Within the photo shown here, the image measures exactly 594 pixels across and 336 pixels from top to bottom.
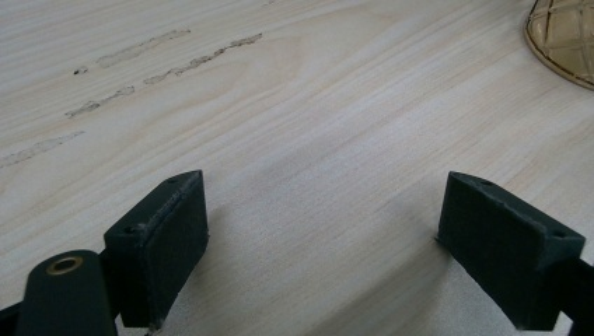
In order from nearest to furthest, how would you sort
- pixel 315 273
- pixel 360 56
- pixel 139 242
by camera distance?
1. pixel 139 242
2. pixel 315 273
3. pixel 360 56

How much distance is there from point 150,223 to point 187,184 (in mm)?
22

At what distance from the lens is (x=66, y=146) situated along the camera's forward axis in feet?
0.493

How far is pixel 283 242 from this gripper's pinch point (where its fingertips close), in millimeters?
32

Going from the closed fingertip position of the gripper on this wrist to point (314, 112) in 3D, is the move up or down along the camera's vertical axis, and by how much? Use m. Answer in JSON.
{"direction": "up", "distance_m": 0.037}

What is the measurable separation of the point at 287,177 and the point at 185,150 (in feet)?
0.172

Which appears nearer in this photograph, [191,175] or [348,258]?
[191,175]

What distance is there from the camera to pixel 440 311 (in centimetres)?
11.6

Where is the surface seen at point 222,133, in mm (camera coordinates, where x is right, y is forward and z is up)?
(-38, 154, 18)

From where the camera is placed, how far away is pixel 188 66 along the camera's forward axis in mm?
177

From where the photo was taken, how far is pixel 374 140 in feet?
0.500

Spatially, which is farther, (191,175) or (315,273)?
(315,273)

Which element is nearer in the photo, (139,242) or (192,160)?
(139,242)

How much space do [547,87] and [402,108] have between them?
88 mm

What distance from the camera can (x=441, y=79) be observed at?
0.173 metres

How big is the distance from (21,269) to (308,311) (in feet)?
0.385

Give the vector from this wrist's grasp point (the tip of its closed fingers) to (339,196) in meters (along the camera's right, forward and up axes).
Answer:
(0.010, 0.025, -0.005)

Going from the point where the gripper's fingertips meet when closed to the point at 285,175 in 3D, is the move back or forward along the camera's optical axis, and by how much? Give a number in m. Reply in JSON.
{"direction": "forward", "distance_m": 0.030}

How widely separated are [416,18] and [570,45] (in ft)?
0.302

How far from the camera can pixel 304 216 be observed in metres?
0.134

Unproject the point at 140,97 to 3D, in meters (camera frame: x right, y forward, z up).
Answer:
(-0.086, 0.166, 0.039)

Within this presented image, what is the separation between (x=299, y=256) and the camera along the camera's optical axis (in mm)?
125

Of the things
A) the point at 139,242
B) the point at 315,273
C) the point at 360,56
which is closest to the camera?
the point at 139,242

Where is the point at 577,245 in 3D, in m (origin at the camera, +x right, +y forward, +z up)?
(0.063, 0.068, -0.018)

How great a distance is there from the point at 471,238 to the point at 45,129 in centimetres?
19.7

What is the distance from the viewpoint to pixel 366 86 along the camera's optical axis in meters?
0.170

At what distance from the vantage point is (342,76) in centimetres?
17.3
